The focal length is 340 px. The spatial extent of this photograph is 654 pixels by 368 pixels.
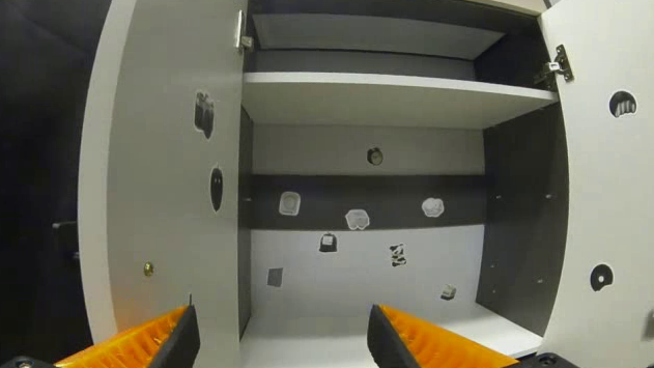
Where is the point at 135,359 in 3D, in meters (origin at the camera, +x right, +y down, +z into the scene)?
(-0.066, 0.074, 0.089)

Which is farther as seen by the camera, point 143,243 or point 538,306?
point 538,306

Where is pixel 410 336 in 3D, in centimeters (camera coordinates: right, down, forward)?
(3.7, 7.2, 12.3)

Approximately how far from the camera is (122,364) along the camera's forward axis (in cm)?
8.3

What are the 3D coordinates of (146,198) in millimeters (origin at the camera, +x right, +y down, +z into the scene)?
(-85, 9, 141)

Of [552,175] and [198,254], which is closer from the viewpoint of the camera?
[198,254]

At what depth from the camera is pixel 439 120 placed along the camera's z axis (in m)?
0.59

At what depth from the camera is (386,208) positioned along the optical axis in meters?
0.66

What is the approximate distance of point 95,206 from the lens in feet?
0.34

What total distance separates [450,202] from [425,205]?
2.29 inches

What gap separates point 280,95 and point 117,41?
0.34 metres

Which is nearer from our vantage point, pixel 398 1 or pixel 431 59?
pixel 398 1

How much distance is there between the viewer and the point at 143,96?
0.13 m

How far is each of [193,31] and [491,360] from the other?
262mm

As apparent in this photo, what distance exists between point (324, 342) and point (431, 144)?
1.582ft

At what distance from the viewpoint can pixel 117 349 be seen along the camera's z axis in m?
0.09

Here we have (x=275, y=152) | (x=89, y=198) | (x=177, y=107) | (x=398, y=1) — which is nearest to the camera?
(x=89, y=198)

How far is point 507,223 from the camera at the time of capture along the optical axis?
577 mm

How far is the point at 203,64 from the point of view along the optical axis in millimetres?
223

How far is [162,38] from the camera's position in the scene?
0.470 ft

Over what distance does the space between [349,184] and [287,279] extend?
0.26 meters

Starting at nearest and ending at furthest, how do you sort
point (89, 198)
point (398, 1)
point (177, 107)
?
1. point (89, 198)
2. point (177, 107)
3. point (398, 1)

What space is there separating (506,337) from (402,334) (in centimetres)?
47.2
